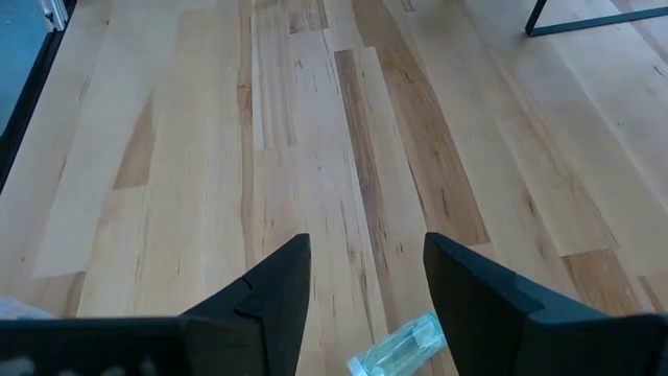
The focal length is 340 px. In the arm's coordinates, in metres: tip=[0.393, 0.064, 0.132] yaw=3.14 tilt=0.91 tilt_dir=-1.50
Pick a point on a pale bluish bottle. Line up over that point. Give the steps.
Pale bluish bottle: at (395, 356)
Going straight down, the gripper lands at: (374, 321)
Offset right in the image ≈ 0.011 m
Offset up in the image ≈ -0.022 m
Image right, in the arm's axes = (cos(yaw), sin(yaw)) = (cos(3.14), sin(3.14)) = (-1.000, 0.002)
Image up, in the arm's axes = (-sin(yaw), cos(yaw)) = (-0.002, -1.000)
Move = offset right × image right + offset up × image up = 0.011 × (-1.000, 0.002) + (-0.022) × (-0.002, -1.000) = (-0.011, 0.022) m
Target = tip + move = (0.393, 0.064) + (-0.011, 0.022) = (0.382, 0.086) m
Distance to move = √((-0.011)² + 0.022²) = 0.025 m
Lined up to begin with (within 0.02 m)? 0.025 ≥ 0.02, so no
